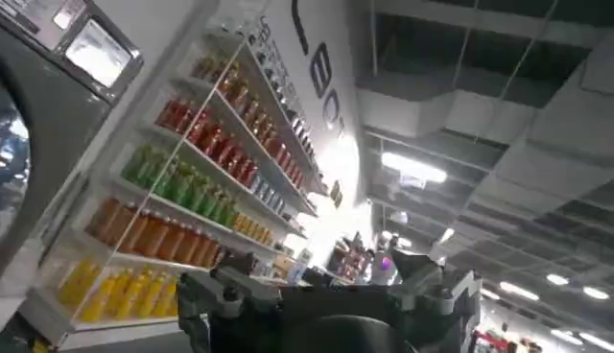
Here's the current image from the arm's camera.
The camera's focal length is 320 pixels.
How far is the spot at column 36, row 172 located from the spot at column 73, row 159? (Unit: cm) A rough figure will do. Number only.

7

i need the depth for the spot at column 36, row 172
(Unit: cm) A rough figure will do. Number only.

60

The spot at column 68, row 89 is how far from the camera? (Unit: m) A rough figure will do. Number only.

0.60

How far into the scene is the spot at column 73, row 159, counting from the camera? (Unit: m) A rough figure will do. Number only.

0.66

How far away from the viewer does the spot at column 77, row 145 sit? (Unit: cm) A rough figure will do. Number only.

65

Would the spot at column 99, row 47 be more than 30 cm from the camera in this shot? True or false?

True

